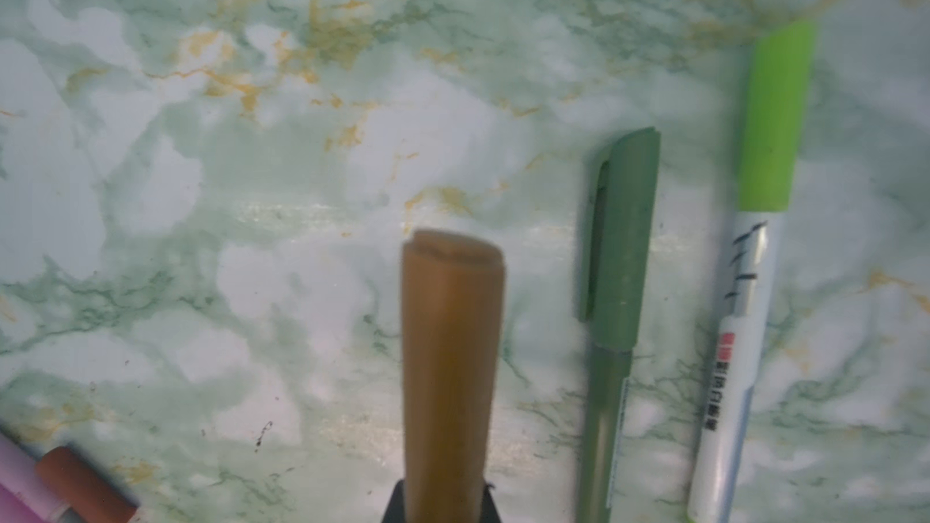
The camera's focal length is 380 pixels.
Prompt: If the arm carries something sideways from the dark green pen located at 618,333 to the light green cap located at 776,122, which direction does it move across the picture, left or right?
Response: right

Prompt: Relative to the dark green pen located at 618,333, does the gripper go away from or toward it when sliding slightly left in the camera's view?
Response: away from

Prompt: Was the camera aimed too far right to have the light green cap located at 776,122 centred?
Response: no

